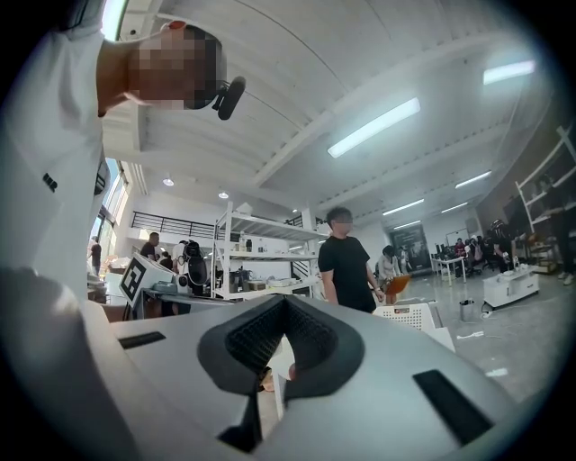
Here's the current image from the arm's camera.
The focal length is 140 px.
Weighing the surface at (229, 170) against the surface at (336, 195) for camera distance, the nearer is the surface at (229, 170).
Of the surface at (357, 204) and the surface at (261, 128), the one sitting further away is the surface at (357, 204).
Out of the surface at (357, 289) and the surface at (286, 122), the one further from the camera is the surface at (286, 122).
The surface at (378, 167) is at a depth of 7 feet.
